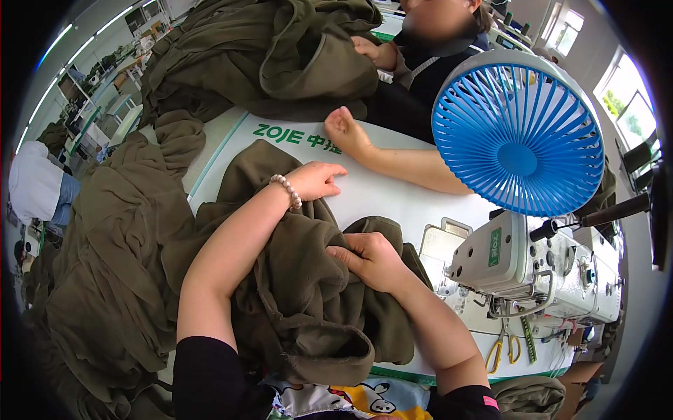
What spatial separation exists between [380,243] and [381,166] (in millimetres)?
188

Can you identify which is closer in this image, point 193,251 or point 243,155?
point 193,251

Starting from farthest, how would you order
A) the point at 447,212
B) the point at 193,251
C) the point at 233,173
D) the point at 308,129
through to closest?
the point at 308,129 > the point at 447,212 > the point at 233,173 > the point at 193,251

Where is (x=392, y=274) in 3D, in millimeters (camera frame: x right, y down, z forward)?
(70, 75, 262)

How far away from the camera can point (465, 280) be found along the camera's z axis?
0.796 feet

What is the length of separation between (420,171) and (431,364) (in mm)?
357

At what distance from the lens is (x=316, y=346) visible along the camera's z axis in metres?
0.19

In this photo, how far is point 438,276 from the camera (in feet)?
1.17

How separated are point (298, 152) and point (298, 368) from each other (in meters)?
0.40

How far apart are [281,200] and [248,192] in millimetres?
111

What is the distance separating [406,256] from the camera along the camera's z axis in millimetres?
346

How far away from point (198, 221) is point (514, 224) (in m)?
0.49

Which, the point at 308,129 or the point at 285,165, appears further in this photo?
the point at 308,129

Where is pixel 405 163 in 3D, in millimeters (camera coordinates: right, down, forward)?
(128, -97, 391)

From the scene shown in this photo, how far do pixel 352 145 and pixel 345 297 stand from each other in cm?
26.9

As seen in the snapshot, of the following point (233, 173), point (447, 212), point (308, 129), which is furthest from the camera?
point (308, 129)

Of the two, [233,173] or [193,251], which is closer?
[193,251]

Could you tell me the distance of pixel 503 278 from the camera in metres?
0.16

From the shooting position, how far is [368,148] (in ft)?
1.28

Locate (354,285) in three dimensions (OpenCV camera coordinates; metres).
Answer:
(0.022, 0.092, 0.273)

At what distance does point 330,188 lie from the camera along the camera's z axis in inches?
14.92

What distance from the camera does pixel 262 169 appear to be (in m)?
0.41

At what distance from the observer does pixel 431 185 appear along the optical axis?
41.3cm
